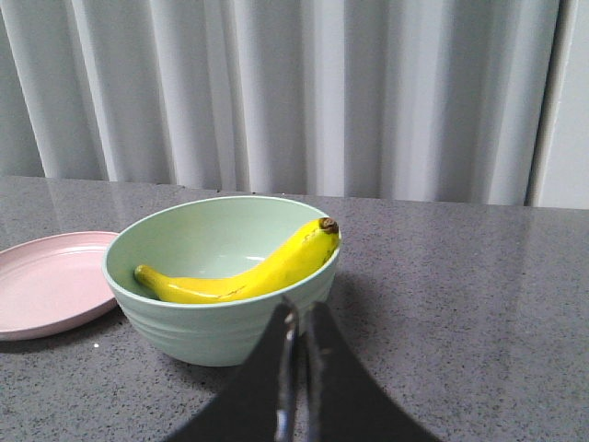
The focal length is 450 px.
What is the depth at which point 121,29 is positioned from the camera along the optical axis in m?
0.705

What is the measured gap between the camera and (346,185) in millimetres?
715

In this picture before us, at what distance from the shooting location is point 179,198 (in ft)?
2.459

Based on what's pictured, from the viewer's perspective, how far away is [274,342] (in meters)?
0.092

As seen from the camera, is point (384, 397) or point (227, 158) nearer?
point (384, 397)

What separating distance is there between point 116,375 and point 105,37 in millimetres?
555

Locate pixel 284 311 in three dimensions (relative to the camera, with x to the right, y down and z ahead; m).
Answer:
(-0.003, 0.024, 0.106)

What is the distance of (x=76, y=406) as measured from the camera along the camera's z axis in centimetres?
34.4

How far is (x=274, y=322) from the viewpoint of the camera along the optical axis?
10.0 cm

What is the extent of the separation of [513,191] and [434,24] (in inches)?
10.09

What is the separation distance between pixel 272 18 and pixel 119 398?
1.683 feet

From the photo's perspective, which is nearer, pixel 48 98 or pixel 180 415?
pixel 180 415

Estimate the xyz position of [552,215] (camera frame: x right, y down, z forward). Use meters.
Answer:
(0.348, 0.006, 0.622)

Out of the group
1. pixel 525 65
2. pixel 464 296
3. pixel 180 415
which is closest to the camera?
pixel 180 415

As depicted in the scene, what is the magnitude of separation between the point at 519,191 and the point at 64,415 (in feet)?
1.993

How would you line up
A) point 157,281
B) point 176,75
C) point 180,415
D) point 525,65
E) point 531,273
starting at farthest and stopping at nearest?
point 176,75 > point 525,65 > point 531,273 > point 157,281 > point 180,415

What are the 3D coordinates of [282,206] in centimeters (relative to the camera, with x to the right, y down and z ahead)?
(-1.5, -0.5, 45.6)

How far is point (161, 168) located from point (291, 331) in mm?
757

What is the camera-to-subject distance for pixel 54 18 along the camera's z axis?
2.363 feet

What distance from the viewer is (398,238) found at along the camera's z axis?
22.76 inches

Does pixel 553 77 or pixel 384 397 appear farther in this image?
pixel 553 77

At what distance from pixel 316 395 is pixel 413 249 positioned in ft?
1.632

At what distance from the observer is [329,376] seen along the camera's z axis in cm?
7.9
